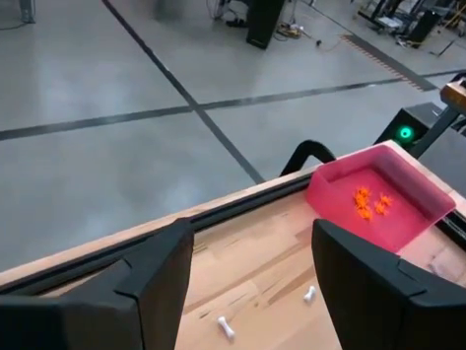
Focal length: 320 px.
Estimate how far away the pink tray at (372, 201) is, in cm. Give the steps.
True size ≈ 21.8 cm
Edge pixels: (336, 158), (416, 237)
Size in pixels = sqrt((416 - 336)^2 + (237 - 158)^2) = 112 px
Distance = focal length * true size / size in pixels = 320 * 21.8 / 112 = 62.3 cm
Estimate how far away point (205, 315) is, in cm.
39.1
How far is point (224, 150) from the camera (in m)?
2.050
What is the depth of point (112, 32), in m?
2.780
